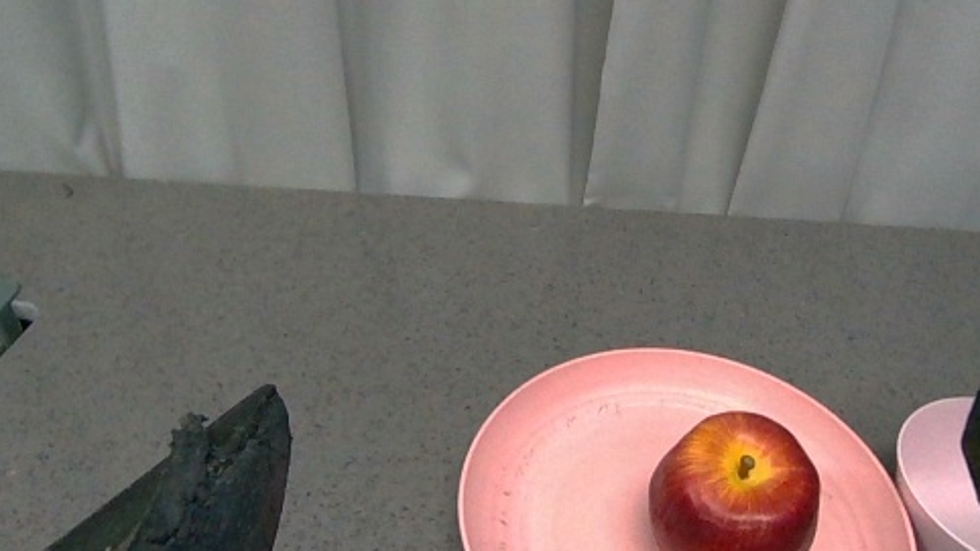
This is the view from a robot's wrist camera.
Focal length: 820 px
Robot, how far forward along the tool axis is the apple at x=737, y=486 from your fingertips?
about 7.3 inches
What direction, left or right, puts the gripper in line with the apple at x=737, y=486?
right
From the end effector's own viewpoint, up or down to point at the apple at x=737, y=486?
down
